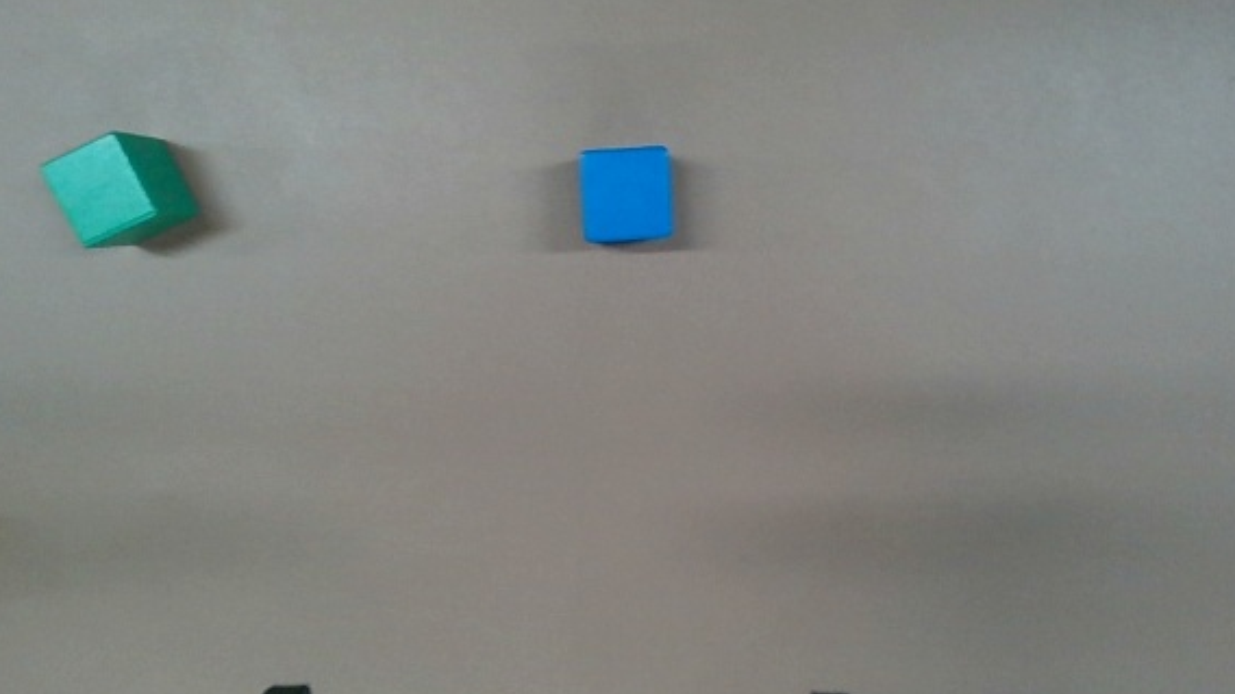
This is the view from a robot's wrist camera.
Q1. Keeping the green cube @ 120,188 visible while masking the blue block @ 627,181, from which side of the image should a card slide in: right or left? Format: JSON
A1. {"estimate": "right"}

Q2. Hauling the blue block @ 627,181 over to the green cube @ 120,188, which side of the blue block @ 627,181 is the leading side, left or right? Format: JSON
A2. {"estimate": "left"}

